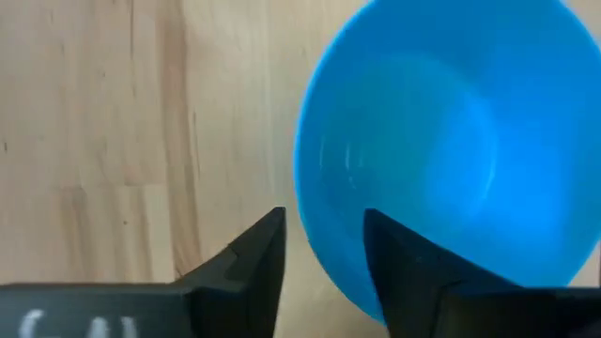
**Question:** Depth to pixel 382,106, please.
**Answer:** 13.1 cm

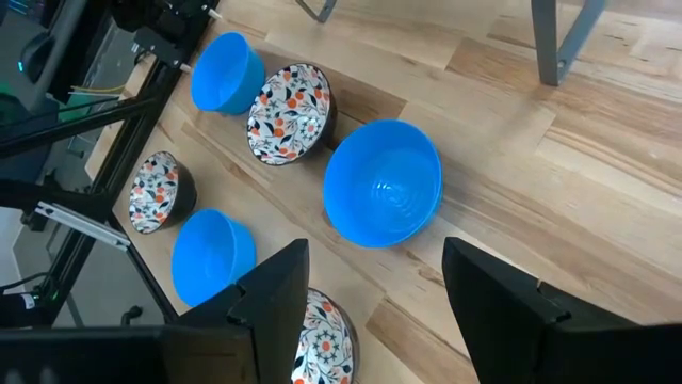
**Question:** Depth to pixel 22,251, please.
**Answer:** 269.5 cm

